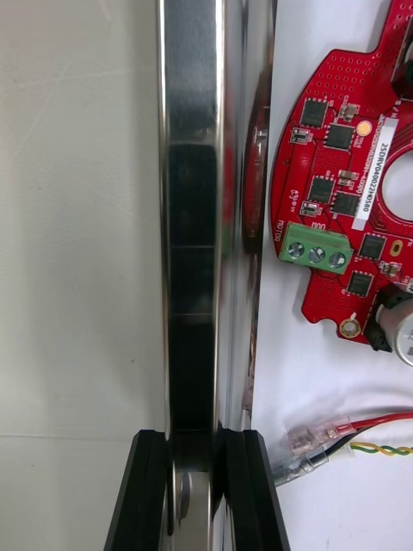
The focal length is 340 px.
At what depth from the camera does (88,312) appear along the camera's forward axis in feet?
0.352

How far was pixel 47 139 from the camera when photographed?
93 mm

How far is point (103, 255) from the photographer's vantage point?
0.102 meters

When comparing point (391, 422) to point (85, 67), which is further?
point (391, 422)

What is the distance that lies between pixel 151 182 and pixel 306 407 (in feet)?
0.287

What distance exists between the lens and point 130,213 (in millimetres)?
98

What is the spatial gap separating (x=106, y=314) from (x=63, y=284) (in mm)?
16

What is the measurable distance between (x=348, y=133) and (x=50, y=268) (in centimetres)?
9.1

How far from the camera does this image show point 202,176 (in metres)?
0.063

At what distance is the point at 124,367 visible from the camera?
0.369 ft

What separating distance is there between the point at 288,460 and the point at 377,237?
0.271 ft

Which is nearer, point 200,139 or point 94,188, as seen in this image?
point 200,139

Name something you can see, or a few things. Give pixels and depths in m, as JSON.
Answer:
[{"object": "circuit board", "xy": [345, 207], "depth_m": 0.089}]

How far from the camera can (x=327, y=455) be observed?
0.116 m

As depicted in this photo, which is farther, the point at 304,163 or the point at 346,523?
the point at 346,523

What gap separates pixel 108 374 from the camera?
113mm

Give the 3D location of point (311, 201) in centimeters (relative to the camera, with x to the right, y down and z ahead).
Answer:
(3.0, -2.0, 9.1)

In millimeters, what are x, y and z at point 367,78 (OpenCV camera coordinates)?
(41, -47, 81)
